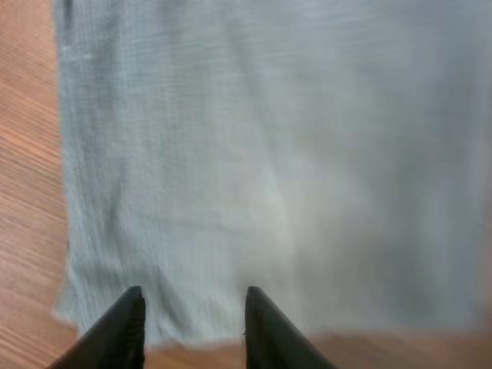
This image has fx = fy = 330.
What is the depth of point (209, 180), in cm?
21.5
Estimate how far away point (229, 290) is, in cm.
23.1
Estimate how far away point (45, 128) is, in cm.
20.9
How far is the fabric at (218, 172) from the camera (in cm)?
21.1
